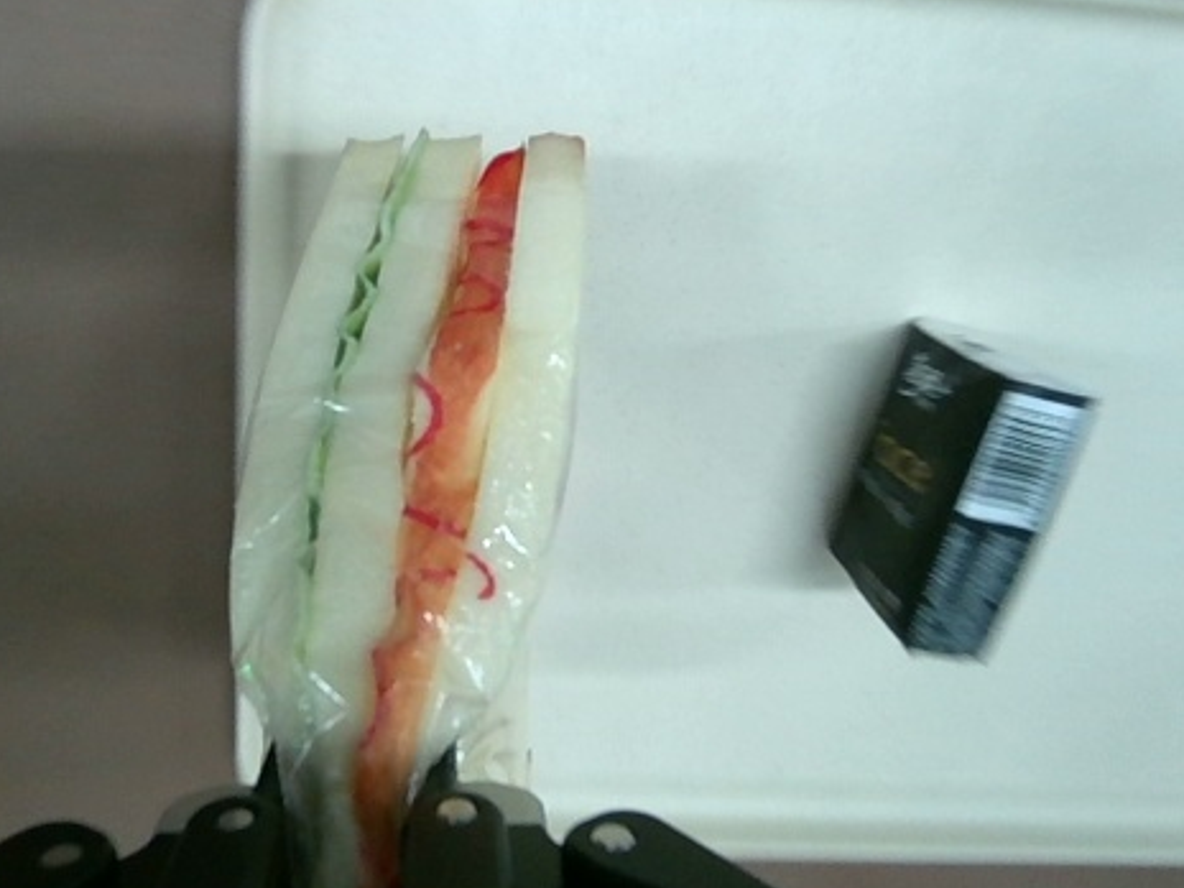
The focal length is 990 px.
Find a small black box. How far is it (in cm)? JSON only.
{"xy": [955, 483], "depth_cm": 23.9}
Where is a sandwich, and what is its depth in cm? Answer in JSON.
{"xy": [407, 526], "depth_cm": 13.7}
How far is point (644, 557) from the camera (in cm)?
29.6
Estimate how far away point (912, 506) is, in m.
0.256
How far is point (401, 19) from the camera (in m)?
0.249
